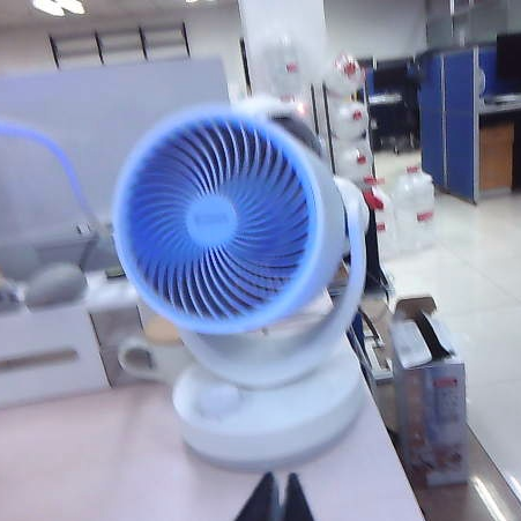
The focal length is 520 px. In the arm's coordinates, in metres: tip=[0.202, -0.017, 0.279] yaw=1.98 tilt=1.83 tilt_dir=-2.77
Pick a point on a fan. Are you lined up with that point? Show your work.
Fan: at (235, 266)
Spot straight below the gripper: below the image
Error right in the image ≈ -0.086 m
Error up in the image ≈ 0.355 m
Image right, in the arm's axes = (cos(yaw), sin(yaw)) = (cos(1.98), sin(1.98)) = (-0.398, 0.917)
Image up, in the arm's axes = (-sin(yaw), cos(yaw)) = (-0.917, -0.398)
Move = error right × image right + error up × image up = -0.086 × (-0.398, 0.917) + 0.355 × (-0.917, -0.398) = (-0.291, -0.220) m
Goal = tip + move = (0.202, -0.017) + (-0.291, -0.220) = (-0.089, -0.237) m
Length of the move = √((-0.291)² + (-0.220)²) = 0.365 m
Lined up (within 0.02 m)? 0.365 ≥ 0.02, so no
